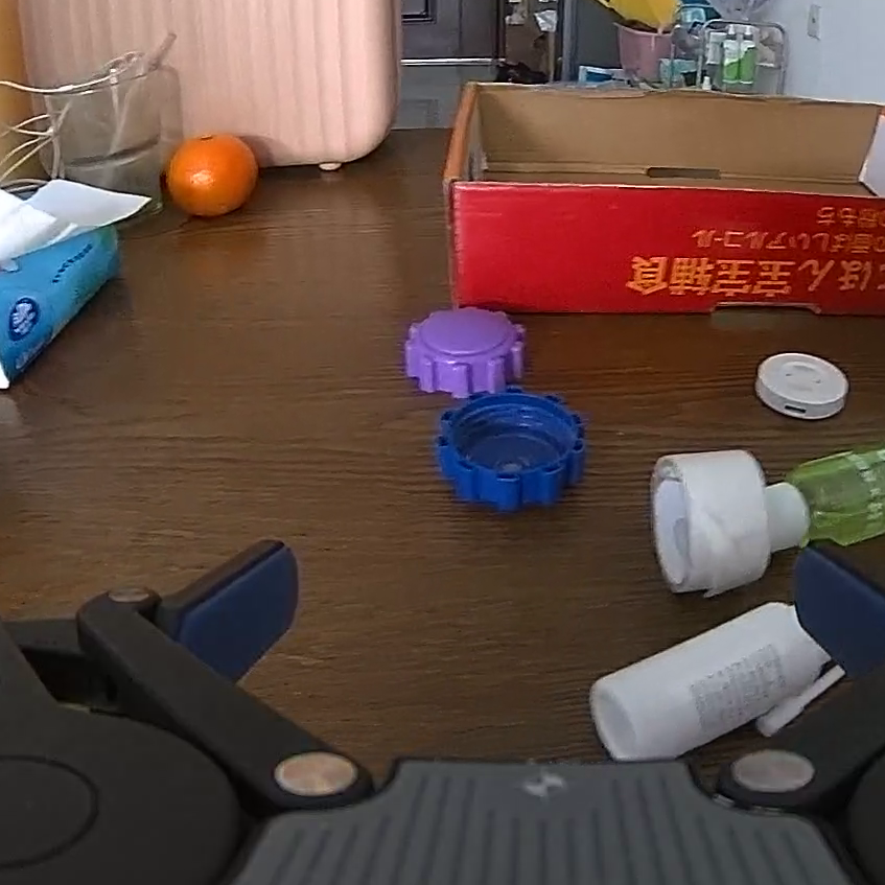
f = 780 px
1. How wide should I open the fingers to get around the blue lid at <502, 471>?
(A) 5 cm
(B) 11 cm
(A)
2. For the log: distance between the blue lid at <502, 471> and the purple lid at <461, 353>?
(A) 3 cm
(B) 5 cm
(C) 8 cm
(C)
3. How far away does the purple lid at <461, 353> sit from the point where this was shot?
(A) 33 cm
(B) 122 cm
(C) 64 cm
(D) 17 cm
(A)
